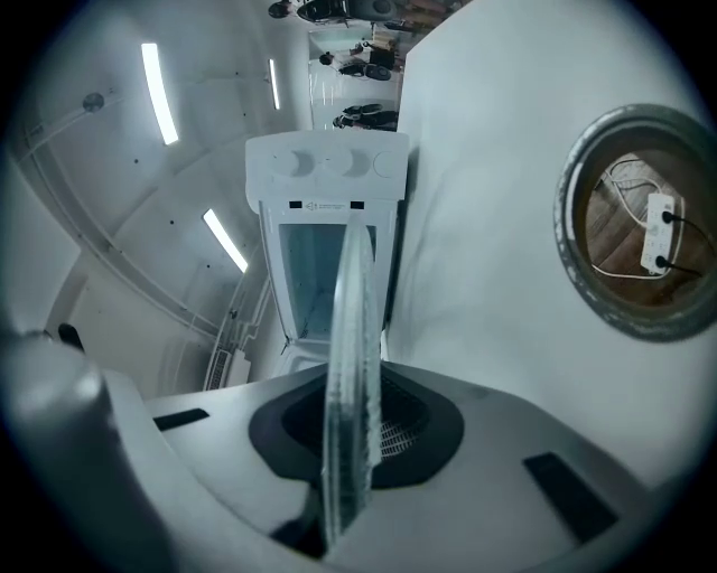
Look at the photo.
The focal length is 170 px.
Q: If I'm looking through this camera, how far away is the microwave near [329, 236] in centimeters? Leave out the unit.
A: 52.0
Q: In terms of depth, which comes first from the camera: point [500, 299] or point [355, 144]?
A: point [500, 299]
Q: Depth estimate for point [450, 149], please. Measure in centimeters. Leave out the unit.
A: 11.3
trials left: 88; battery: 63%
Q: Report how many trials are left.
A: There are 88 trials left.
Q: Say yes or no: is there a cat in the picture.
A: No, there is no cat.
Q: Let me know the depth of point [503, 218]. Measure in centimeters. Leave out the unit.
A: 6.9
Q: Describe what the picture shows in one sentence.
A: A fisheye view from a gripper shows a clear glass piece held edge-on in front of a white appliance with knobs, with a round hole in the white surface to the right and ceiling lights to the left.
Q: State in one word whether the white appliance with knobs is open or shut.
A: Open
